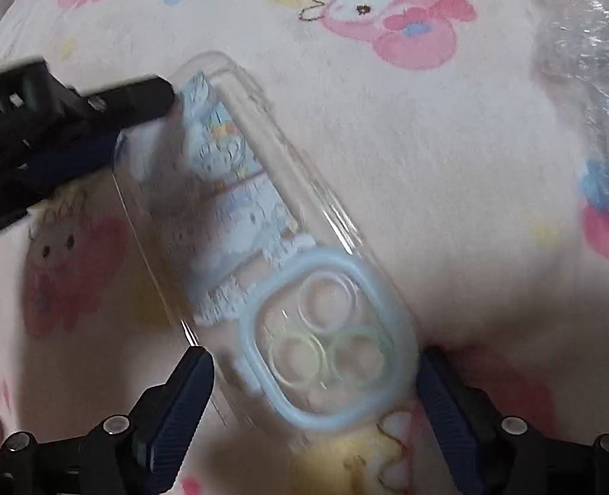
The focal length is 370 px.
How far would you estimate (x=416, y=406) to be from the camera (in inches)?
3.63

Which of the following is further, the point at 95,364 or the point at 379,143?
the point at 95,364

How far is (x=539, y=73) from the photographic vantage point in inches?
3.95

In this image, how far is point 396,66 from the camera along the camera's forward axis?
12.1cm

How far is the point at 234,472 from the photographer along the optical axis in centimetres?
10.5

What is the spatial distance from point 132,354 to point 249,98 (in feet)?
0.36

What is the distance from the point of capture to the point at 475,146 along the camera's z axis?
104mm

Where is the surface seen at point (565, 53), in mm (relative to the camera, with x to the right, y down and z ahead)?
(96, -73, 96)

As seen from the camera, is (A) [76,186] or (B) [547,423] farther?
(A) [76,186]

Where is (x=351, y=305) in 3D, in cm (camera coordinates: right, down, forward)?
(1.3, 1.7, 10.3)

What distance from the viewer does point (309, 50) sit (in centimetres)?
13.6

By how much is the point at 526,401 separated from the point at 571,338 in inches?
0.86

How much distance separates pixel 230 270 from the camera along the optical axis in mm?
118

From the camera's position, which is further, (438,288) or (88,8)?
(88,8)

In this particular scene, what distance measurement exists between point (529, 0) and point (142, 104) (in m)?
0.17

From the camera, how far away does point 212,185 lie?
0.421 ft

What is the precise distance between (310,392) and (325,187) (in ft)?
0.21

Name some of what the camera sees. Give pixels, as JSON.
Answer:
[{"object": "clear phone case", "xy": [260, 230]}]
